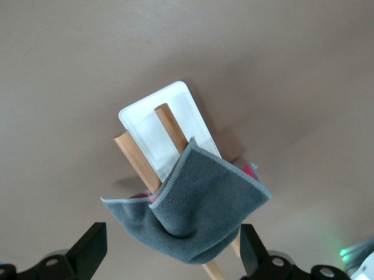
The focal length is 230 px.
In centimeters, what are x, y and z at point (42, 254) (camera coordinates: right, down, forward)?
(-28.2, 21.6, 43.2)

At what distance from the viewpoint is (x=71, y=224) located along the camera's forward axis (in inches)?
16.09

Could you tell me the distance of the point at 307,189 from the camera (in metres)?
0.416

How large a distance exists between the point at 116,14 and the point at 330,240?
1.884 ft

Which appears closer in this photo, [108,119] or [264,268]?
[264,268]

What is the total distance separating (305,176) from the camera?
0.404 m

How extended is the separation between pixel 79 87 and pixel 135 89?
0.076m

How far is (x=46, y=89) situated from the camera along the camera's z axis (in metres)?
0.312

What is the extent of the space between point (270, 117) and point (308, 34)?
0.405 ft

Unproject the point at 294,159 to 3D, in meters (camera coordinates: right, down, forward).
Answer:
(0.182, 0.029, 0.387)

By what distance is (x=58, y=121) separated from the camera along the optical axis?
332 millimetres

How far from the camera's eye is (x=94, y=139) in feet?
1.135

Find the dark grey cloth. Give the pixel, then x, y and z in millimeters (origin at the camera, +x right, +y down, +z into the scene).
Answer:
[199,204], at (11, 68, 249)

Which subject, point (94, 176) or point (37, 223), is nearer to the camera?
point (94, 176)

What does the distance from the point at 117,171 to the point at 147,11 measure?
9.40 inches

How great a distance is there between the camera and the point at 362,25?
0.307 meters

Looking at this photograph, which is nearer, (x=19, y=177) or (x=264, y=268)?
(x=264, y=268)

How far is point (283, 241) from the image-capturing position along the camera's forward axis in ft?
1.535
